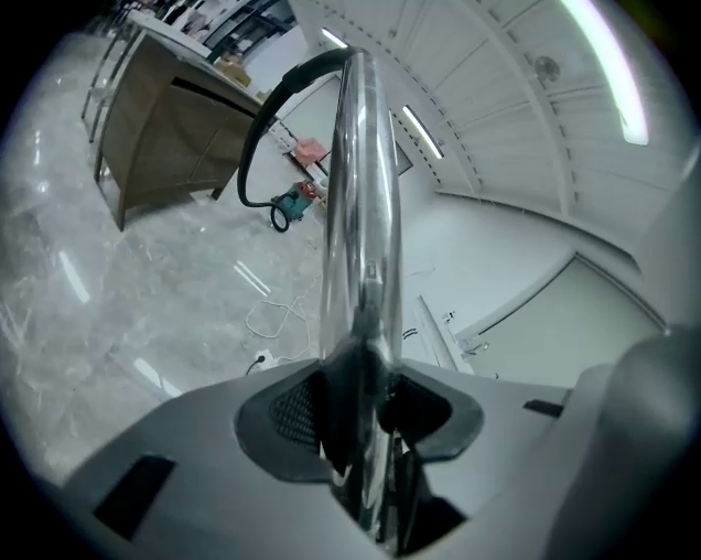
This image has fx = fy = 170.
Prompt: Tell me how much more distant the teal vacuum cleaner near (292, 203) is than the spot at (218, 266). Use feet. Tell me briefly.
Response: The teal vacuum cleaner near (292, 203) is 3.1ft farther back.

Prompt: Less than 1ft between the lens and the spot at (263, 363)? Answer yes or no.
Response: No.

Prompt: From the camera, how far is the spot at (301, 298), in feet? Tell me briefly.
Response: Its depth is about 4.2ft.

Prompt: hey which is further back, the spot at (484, 167) or the spot at (459, 337)
Tell me briefly.
Response: The spot at (484, 167) is more distant.

Prompt: Camera distance of the spot at (477, 181), in feet? Tell me briefly.
Response: Its depth is about 8.0ft.

